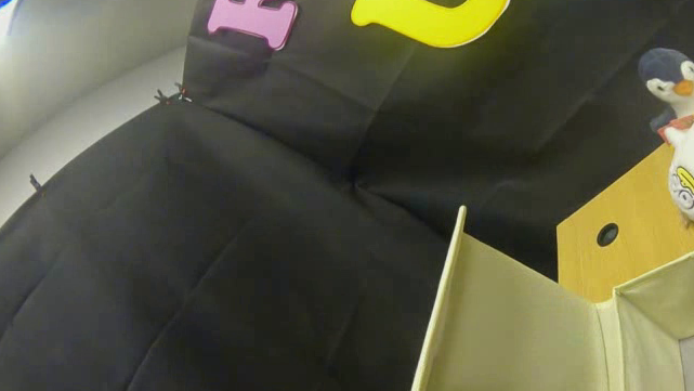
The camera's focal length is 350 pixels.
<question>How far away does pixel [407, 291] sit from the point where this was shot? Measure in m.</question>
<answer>0.849 m.</answer>
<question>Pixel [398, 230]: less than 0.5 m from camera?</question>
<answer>No.</answer>
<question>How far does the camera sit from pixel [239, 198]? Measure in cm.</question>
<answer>89.0 cm.</answer>
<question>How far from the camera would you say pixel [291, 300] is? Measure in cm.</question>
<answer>74.9 cm.</answer>
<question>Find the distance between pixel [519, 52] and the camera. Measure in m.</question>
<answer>0.640 m.</answer>
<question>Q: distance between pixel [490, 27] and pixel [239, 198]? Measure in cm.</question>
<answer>74.0 cm.</answer>
